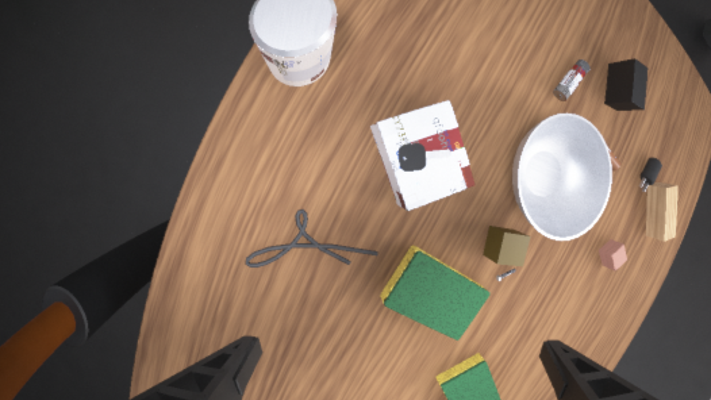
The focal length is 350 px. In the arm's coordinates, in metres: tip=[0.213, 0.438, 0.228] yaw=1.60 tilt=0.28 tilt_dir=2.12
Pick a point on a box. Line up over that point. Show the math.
Box: pixel (433, 138)
Spot straight below the gripper: (340, 212)
Gap right in the picture ≈ 0.089 m
Gap up in the picture ≈ 0.079 m
Picture right, in the arm's axes = (cos(yaw), sin(yaw)) = (cos(1.60), sin(1.60)) = (-0.029, 1.000)
Picture up, in the arm's axes = (-sin(yaw), cos(yaw)) = (-1.000, -0.029)
Move = gap right · picture right + gap up · picture up = 0.089 · (-0.029, 1.000) + 0.079 · (-1.000, -0.029) = (-0.082, 0.087) m
Target = tip + move = (0.213, 0.438) + (-0.082, 0.087) = (0.131, 0.525) m
Length of the move = √((-0.082)² + 0.087²) = 0.120 m
Lined up already (within 0.02 m)? 0.120 ≥ 0.02, so no
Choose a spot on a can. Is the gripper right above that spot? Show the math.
Can: pixel (295, 30)
Spot straight below the gripper: (340, 212)
Gap right in the picture ≈ -0.040 m
Gap up in the picture ≈ 0.157 m
Picture right, in the arm's axes = (cos(yaw), sin(yaw)) = (cos(1.60), sin(1.60)) = (-0.029, 1.000)
Picture up, in the arm's axes = (-sin(yaw), cos(yaw)) = (-1.000, -0.029)
Move = gap right · picture right + gap up · picture up = -0.040 · (-0.029, 1.000) + 0.157 · (-1.000, -0.029) = (-0.156, -0.045) m
Target = tip + move = (0.213, 0.438) + (-0.156, -0.045) = (0.057, 0.393) m
Length of the move = √((-0.156)² + (-0.045)²) = 0.162 m
Lined up (within 0.02 m)? 0.162 ≥ 0.02, so no
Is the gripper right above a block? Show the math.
Block: pixel (506, 246)
Spot straight below the gripper: (340, 212)
Gap right in the picture ≈ 0.185 m
Gap up in the picture ≈ -0.039 m
Picture right, in the arm's axes = (cos(yaw), sin(yaw)) = (cos(1.60), sin(1.60)) = (-0.029, 1.000)
Picture up, in the arm's axes = (-sin(yaw), cos(yaw)) = (-1.000, -0.029)
Move = gap right · picture right + gap up · picture up = 0.185 · (-0.029, 1.000) + (-0.039) · (-1.000, -0.029) = (0.034, 0.186) m
Target = tip + move = (0.213, 0.438) + (0.034, 0.186) = (0.247, 0.624) m
Length of the move = √(0.034² + 0.186²) = 0.189 m
Lined up (within 0.02 m)? 0.189 ≥ 0.02, so no
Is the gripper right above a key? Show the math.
Key: pixel (418, 157)
Spot straight below the gripper: (340, 212)
Gap right in the picture ≈ 0.073 m
Gap up in the picture ≈ 0.060 m
Picture right, in the arm's axes = (cos(yaw), sin(yaw)) = (cos(1.60), sin(1.60)) = (-0.029, 1.000)
Picture up, in the arm's axes = (-sin(yaw), cos(yaw)) = (-1.000, -0.029)
Move = gap right · picture right + gap up · picture up = 0.073 · (-0.029, 1.000) + 0.060 · (-1.000, -0.029) = (-0.062, 0.071) m
Target = tip + move = (0.213, 0.438) + (-0.062, 0.071) = (0.151, 0.509) m
Length of the move = √((-0.062)² + 0.071²) = 0.094 m
Lined up (within 0.02 m)? 0.094 ≥ 0.02, so no
